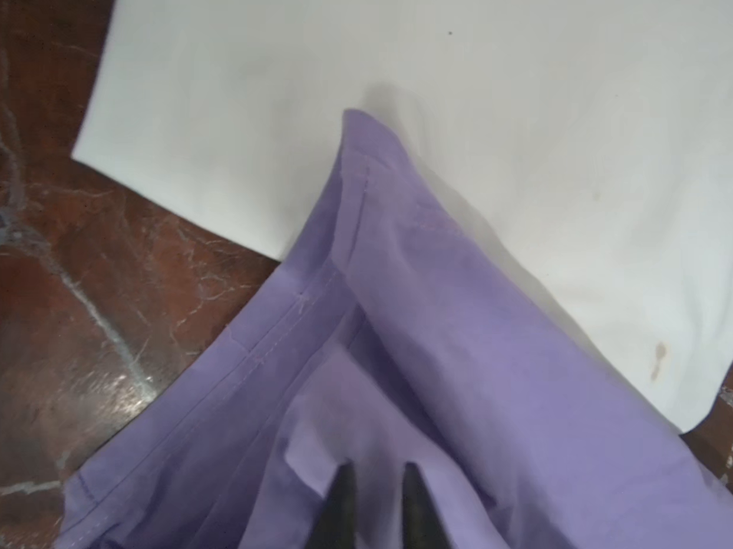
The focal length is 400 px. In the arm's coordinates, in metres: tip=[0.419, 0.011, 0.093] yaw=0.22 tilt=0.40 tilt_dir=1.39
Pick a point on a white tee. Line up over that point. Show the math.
White tee: at (632, 78)
Where the gripper would land: (342, 366)
Error right in the picture ≈ 0.104 m
Error up in the picture ≈ 0.109 m
Picture right, in the arm's axes = (cos(yaw), sin(yaw)) = (cos(0.22), sin(0.22)) = (0.976, 0.218)
Picture up, in the arm's axes = (-sin(yaw), cos(yaw)) = (-0.218, 0.976)
Move = error right × picture right + error up × picture up = 0.104 × (0.976, 0.218) + 0.109 × (-0.218, 0.976) = (0.078, 0.129) m
Target = tip + move = (0.419, 0.011) + (0.078, 0.129) = (0.497, 0.140) m
Length of the move = √(0.078² + 0.129²) = 0.151 m
Lined up before moving (within 0.02 m)? 0.151 ≥ 0.02, so no
